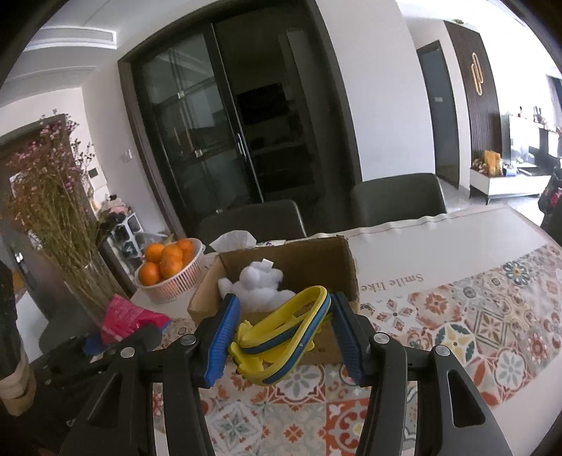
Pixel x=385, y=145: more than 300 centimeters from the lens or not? no
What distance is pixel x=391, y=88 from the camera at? 100.3 centimeters
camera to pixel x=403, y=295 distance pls 38.2 centimeters
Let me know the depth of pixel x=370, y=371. 6.0 centimeters
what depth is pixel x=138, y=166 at 139.4 centimeters
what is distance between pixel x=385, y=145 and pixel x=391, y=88 41.1 centimeters
